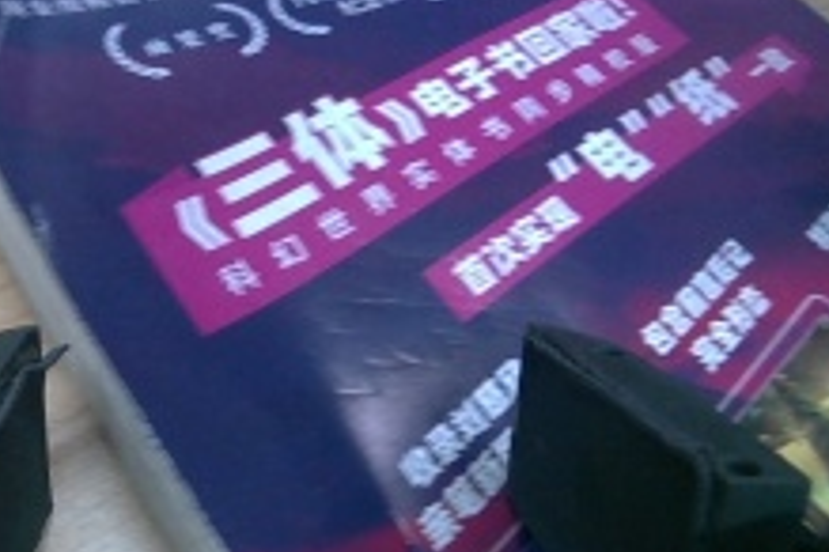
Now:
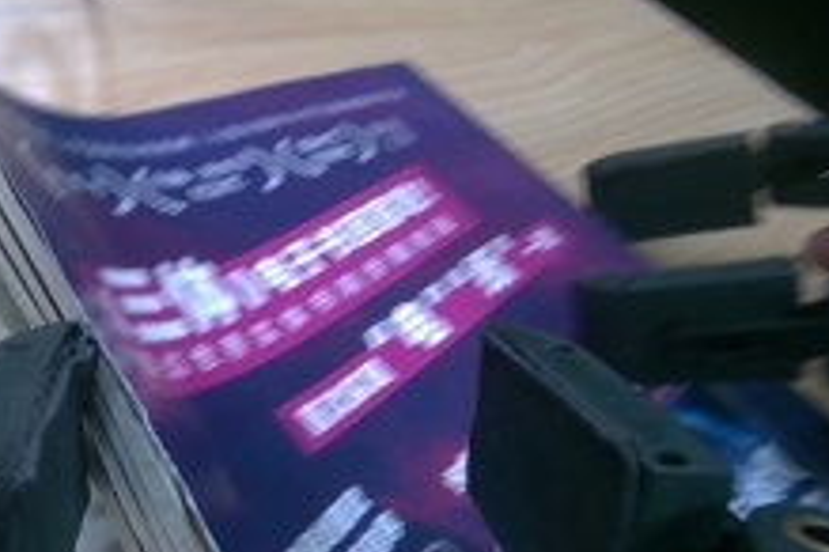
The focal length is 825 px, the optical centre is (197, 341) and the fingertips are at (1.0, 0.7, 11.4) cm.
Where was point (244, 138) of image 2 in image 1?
out of view
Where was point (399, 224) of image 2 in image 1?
[590, 42]
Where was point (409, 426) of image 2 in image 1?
[597, 276]
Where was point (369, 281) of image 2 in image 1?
[553, 105]
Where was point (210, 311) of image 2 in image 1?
[349, 160]
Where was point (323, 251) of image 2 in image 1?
[497, 71]
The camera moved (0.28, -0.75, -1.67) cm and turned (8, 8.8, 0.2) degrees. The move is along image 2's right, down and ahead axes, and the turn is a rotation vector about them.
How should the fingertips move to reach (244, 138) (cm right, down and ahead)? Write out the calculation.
Same point in image 1: out of view, so can't triangulate
Depth by eye ~ 19.6 cm
Right of the camera = (x - centre x) * depth / focal length = (244 - 197) * 19.6 / 825 = 1.1 cm
Down from the camera = (y - centre y) * depth / focal length = (138 - 341) * 19.6 / 825 = -4.8 cm
From the fingertips = (right, down, depth) - fingertips = (1.1, -4.8, 19.6) - (1.0, 0.7, 11.4) = (0.1, -5.5, 8.2) cm
Between the fingers? no
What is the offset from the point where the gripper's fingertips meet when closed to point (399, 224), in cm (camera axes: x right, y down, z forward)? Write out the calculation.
Same point in image 1: (590, 42)
Lens distortion: small
Without the rotation = (590, 42) rotated by (-8, -8.8, -0.2) degrees = (432, 179)
Disparity in y = 179 - 224 = -45 px
Pixels from centre = 179 - 341 = -162 px
Depth = (focal length * move down - pixels from centre * move ahead) / disparity = (825 * (-0.75) - (-162) * (-1.67)) / (-45) = (-618.75 - 270.54) / (-45) = -889.29 / (-45) = 19.8 cm
Right of the camera = (x - centre x) * depth / focal length = (399 - 197) * 19.8 / 825 = 4.8 cm
Down from the camera = (y - centre y) * depth / focal length = (224 - 341) * 19.8 / 825 = -2.8 cm
From the fingertips = (right, down, depth) - fingertips = (4.8, -2.8, 19.8) - (1.0, 0.7, 11.4) = (3.8, -3.5, 8.4) cm
Between the fingers? no
